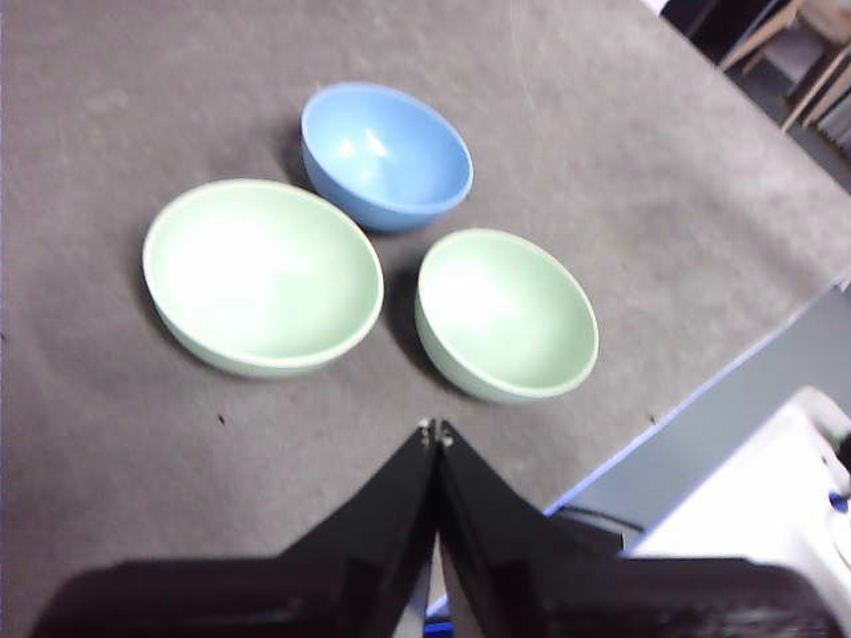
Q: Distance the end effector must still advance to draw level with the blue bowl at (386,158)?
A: 0.424 m
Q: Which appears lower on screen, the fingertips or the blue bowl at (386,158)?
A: the fingertips
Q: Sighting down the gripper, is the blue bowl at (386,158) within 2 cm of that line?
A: no
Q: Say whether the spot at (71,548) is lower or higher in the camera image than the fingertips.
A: lower
